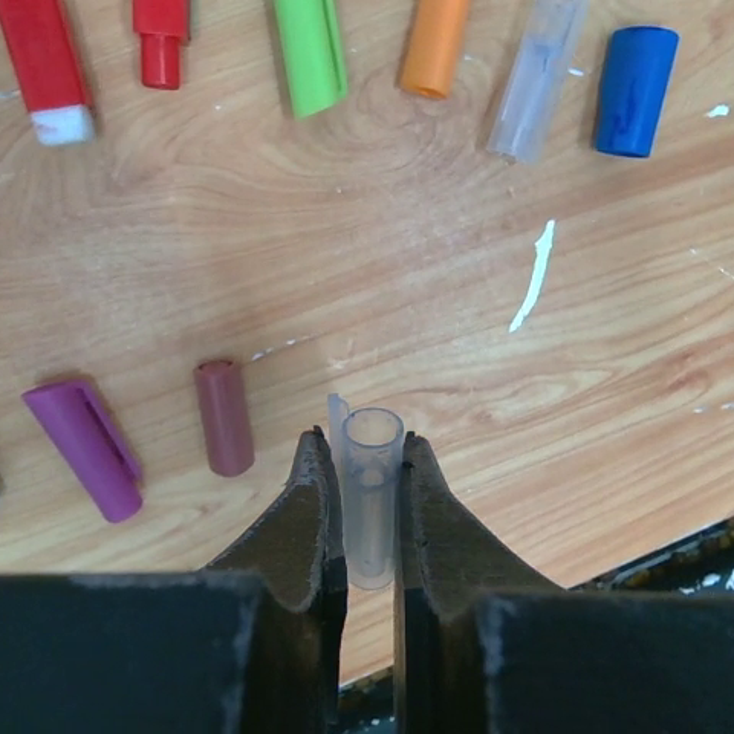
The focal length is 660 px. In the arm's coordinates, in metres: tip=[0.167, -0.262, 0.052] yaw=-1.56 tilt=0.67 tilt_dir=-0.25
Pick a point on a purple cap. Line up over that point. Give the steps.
Purple cap: pixel (66, 405)
Spot straight below the gripper: (345, 395)
Offset right in the image ≈ -0.073 m
Offset up in the image ≈ 0.004 m
Image right, in the arm's axes = (cos(yaw), sin(yaw)) = (cos(-1.56), sin(-1.56)) = (0.011, -1.000)
Image up, in the arm's axes = (-sin(yaw), cos(yaw)) = (1.000, 0.011)
Move = offset right × image right + offset up × image up = -0.073 × (0.011, -1.000) + 0.004 × (1.000, 0.011) = (0.003, 0.073) m
Goal = tip + move = (0.167, -0.262) + (0.003, 0.073) = (0.170, -0.189) m
Length of the move = √(0.003² + 0.073²) = 0.073 m
Lined up before moving (within 0.02 m)? 0.073 ≥ 0.02, so no
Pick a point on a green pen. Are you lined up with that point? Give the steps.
Green pen: pixel (318, 84)
Spot straight below the gripper: (345, 395)
Offset right in the image ≈ -0.009 m
Offset up in the image ≈ 0.081 m
Image right, in the arm's axes = (cos(yaw), sin(yaw)) = (cos(-1.56), sin(-1.56)) = (0.011, -1.000)
Image up, in the arm's axes = (-sin(yaw), cos(yaw)) = (1.000, 0.011)
Move = offset right × image right + offset up × image up = -0.009 × (0.011, -1.000) + 0.081 × (1.000, 0.011) = (0.081, 0.010) m
Goal = tip + move = (0.167, -0.262) + (0.081, 0.010) = (0.248, -0.252) m
Length of the move = √(0.081² + 0.010²) = 0.082 m
Lined up (within 0.02 m)? 0.082 ≥ 0.02, so no
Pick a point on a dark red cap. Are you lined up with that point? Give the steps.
Dark red cap: pixel (219, 375)
Spot straight below the gripper: (345, 395)
Offset right in the image ≈ -0.035 m
Offset up in the image ≈ 0.010 m
Image right, in the arm's axes = (cos(yaw), sin(yaw)) = (cos(-1.56), sin(-1.56)) = (0.011, -1.000)
Image up, in the arm's axes = (-sin(yaw), cos(yaw)) = (1.000, 0.011)
Move = offset right × image right + offset up × image up = -0.035 × (0.011, -1.000) + 0.010 × (1.000, 0.011) = (0.010, 0.035) m
Goal = tip + move = (0.167, -0.262) + (0.010, 0.035) = (0.177, -0.227) m
Length of the move = √(0.010² + 0.035²) = 0.036 m
Lined up (within 0.02 m)? 0.036 ≥ 0.02, so no
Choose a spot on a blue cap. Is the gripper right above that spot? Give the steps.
Blue cap: pixel (643, 45)
Spot straight below the gripper: (345, 395)
Offset right in the image ≈ 0.073 m
Offset up in the image ≈ 0.095 m
Image right, in the arm's axes = (cos(yaw), sin(yaw)) = (cos(-1.56), sin(-1.56)) = (0.011, -1.000)
Image up, in the arm's axes = (-sin(yaw), cos(yaw)) = (1.000, 0.011)
Move = offset right × image right + offset up × image up = 0.073 × (0.011, -1.000) + 0.095 × (1.000, 0.011) = (0.096, -0.072) m
Goal = tip + move = (0.167, -0.262) + (0.096, -0.072) = (0.263, -0.334) m
Length of the move = √(0.096² + (-0.072)²) = 0.120 m
Lined up (within 0.02 m)? 0.120 ≥ 0.02, so no
